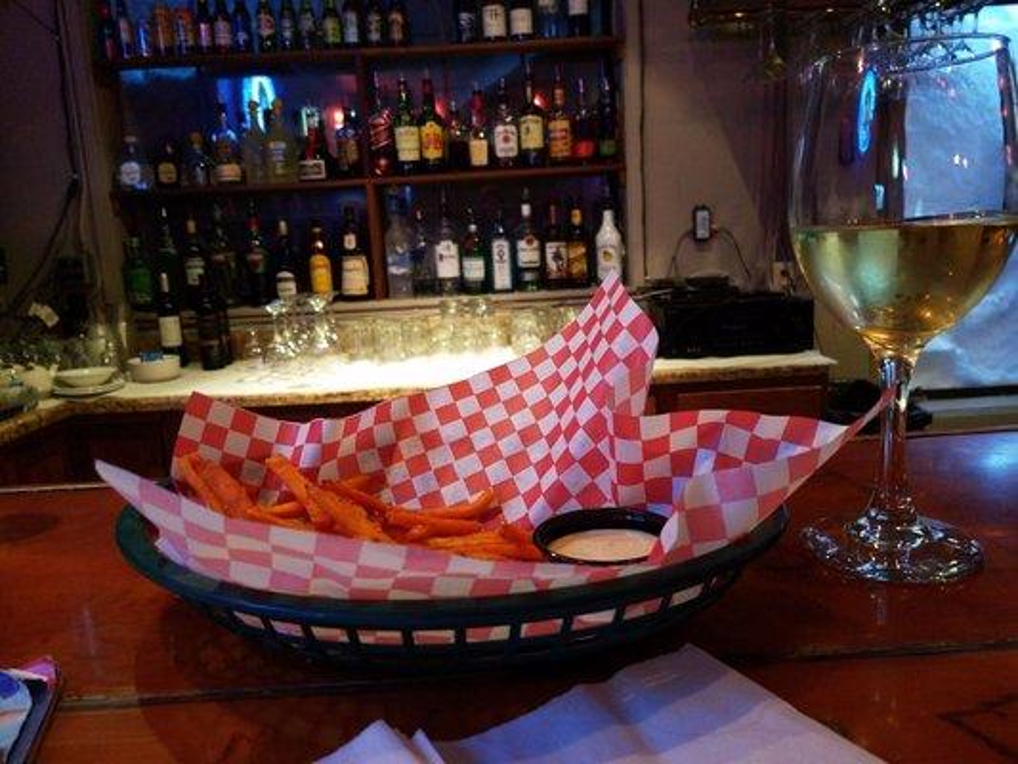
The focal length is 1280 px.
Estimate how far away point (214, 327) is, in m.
3.368
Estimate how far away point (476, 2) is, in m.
3.624
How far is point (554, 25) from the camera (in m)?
3.677
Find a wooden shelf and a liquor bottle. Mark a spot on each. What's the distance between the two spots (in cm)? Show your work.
Wooden shelf: at (365, 56), depth ≈ 354.6 cm
Liquor bottle: at (398, 251), depth ≈ 378.4 cm
Offset across the image ≈ 52.0 cm
Depth offset = 378.4 − 354.6 = 23.8 cm
Total distance = √(offset across the image² + depth offset²) = √(52.0² + 23.8²) = 57.2 cm
